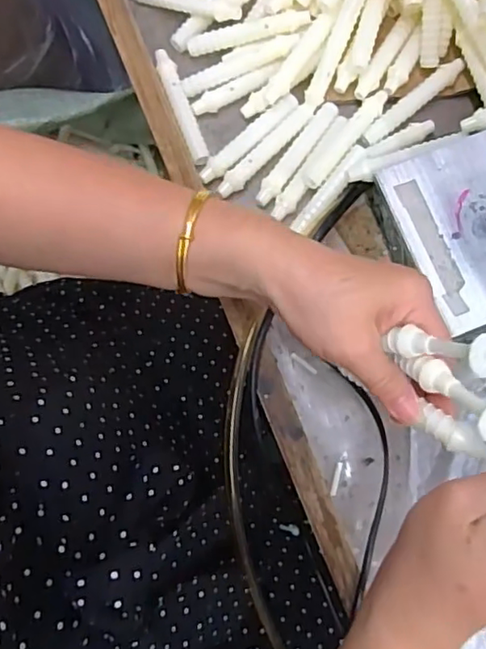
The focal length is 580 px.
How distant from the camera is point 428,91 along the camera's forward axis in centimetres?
41.5

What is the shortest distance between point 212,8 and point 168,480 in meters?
0.340

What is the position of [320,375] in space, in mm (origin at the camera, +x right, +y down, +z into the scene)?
(55, 35, 404)

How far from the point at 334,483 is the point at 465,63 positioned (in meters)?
0.321

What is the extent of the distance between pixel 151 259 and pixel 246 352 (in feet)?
0.343

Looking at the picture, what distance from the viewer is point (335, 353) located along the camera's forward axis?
0.284m

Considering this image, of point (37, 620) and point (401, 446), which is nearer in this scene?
point (37, 620)

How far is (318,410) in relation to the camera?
401mm

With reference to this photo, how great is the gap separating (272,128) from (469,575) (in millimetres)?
322

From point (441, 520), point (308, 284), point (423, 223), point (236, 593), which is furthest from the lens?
point (236, 593)

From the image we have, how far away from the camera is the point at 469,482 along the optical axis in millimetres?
251

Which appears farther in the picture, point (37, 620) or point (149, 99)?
point (149, 99)

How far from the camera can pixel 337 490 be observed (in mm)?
386

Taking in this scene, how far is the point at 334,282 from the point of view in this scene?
0.279m

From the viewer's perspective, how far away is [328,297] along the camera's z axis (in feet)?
0.912

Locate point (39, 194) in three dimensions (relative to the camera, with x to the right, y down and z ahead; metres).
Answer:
(-0.103, -0.067, 0.305)

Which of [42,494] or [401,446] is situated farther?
[401,446]

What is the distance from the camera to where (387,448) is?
1.284 feet

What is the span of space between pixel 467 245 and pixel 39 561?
0.301 meters

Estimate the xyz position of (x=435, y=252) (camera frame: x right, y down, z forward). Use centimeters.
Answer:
(12.6, -4.7, 36.1)

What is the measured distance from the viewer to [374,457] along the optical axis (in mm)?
388

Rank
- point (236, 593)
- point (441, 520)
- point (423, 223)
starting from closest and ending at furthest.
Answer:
point (441, 520) → point (423, 223) → point (236, 593)

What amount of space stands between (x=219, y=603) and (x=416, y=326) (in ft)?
0.758
